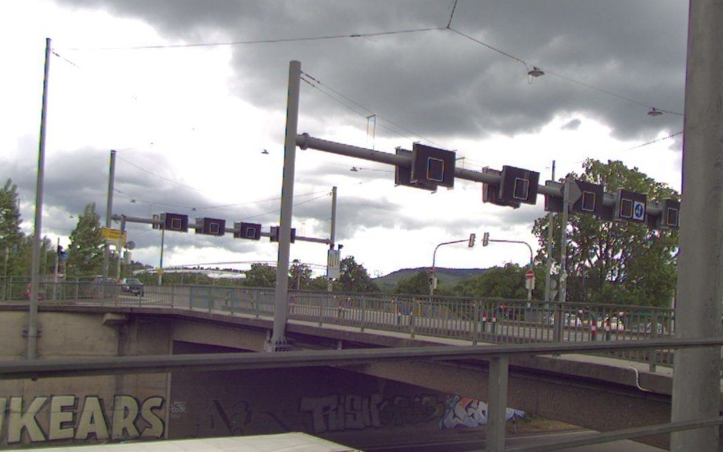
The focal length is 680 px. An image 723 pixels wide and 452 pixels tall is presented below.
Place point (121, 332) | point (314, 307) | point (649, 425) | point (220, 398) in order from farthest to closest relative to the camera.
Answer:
1. point (220, 398)
2. point (121, 332)
3. point (314, 307)
4. point (649, 425)

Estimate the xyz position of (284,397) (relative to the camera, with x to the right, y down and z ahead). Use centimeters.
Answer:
(-424, 906, 3693)

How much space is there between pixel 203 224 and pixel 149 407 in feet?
72.1

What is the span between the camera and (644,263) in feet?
254

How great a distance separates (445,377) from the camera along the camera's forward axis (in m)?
16.9

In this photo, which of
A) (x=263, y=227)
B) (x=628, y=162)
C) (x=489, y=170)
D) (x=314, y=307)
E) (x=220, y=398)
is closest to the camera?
(x=314, y=307)

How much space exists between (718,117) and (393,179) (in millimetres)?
18918

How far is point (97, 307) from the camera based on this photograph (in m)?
31.8

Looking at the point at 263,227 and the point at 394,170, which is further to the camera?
the point at 263,227

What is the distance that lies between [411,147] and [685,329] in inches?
742

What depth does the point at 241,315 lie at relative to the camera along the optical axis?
77.0ft

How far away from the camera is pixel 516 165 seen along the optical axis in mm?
26284

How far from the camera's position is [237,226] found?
181 feet

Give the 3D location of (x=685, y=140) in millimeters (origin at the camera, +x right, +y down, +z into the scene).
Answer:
(2405, -607, 5337)

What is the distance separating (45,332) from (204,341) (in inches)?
303

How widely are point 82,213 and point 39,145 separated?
1272cm

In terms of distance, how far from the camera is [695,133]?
17.3 feet

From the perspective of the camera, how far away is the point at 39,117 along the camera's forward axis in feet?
101

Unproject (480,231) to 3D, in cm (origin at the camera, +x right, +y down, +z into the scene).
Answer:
(911, 46, 5360)

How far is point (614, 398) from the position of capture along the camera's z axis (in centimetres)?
1312

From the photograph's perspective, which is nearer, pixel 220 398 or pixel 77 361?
pixel 77 361

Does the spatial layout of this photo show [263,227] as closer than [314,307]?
No

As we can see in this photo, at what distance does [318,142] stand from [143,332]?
54.1 ft
